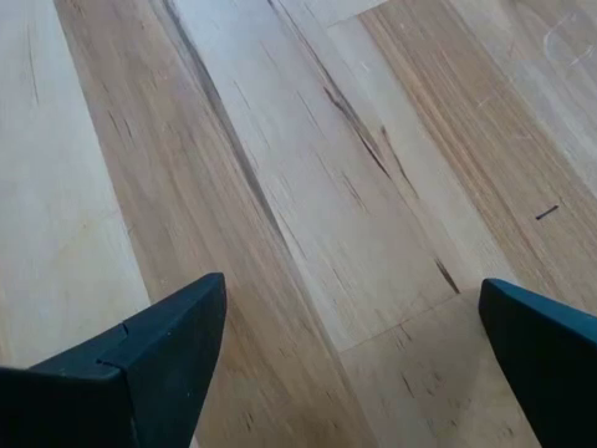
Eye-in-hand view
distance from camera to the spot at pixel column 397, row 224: 12.1 cm.
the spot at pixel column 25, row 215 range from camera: 14.2 cm.
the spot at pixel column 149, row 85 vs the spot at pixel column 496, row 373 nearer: The spot at pixel column 496, row 373.
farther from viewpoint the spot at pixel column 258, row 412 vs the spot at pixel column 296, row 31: The spot at pixel column 296, row 31.
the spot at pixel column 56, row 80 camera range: 15.7 cm.
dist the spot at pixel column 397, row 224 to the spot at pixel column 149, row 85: 10.3 cm.
